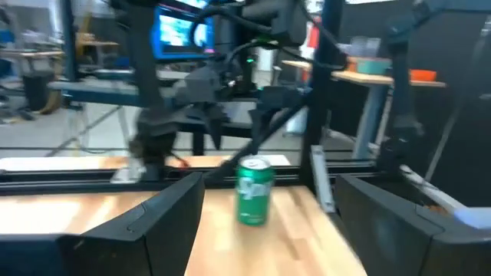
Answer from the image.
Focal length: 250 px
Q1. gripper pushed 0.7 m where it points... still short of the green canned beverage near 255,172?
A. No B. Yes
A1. A

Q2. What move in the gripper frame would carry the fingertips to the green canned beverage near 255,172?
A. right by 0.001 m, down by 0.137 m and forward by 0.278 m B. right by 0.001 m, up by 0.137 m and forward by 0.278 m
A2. A

